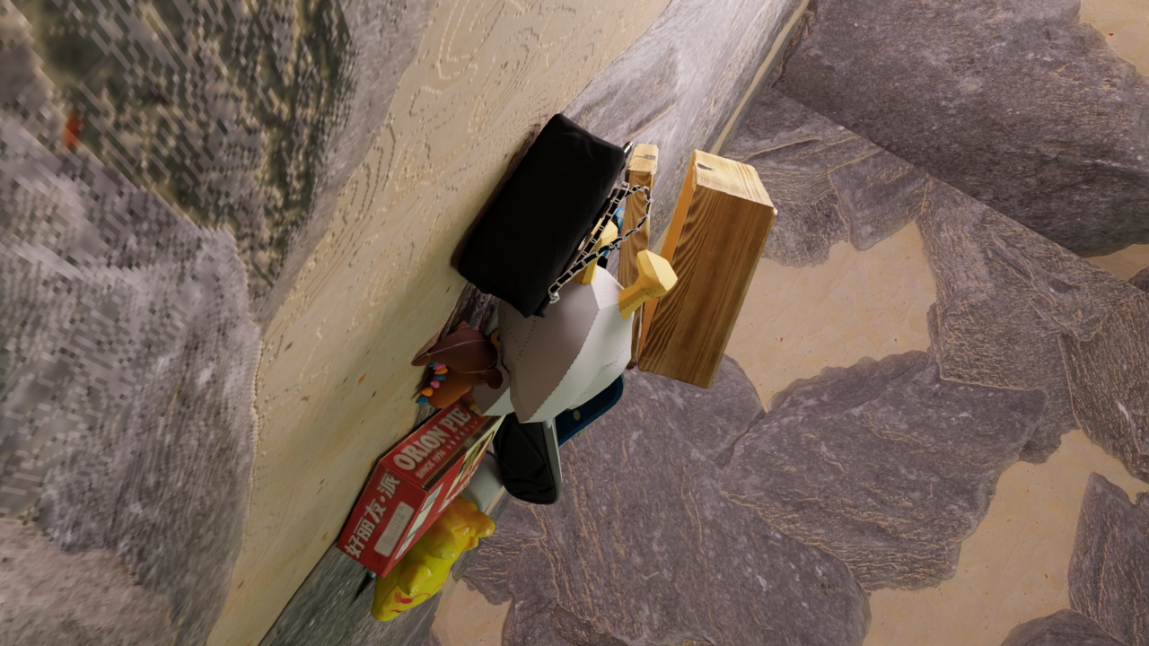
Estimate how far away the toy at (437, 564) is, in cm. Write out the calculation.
Opposite edges: (480, 510), (375, 619)
Real span ≈ 19.7 cm
Apparent span = √((480 - 375)² + (619 - 510)²) = 151 px
Focal length ≈ 820 px
Depth = focal length × real span / apparent span = 820 × 19.7 / 151 = 107.0 cm
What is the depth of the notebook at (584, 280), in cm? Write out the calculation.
Opposite edges: (595, 250), (584, 403)
Real span ≈ 19.3 cm
Apparent span = √((595 - 584)² + (403 - 250)²) = 153 px
Depth = focal length × real span / apparent span = 820 × 19.3 / 153 = 103.4 cm
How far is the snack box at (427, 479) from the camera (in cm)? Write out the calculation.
Opposite edges: (477, 414), (347, 556)
Real span ≈ 20.7 cm
Apparent span = √((477 - 347)² + (556 - 414)²) = 193 px
Depth = focal length × real span / apparent span = 820 × 20.7 / 193 = 87.9 cm
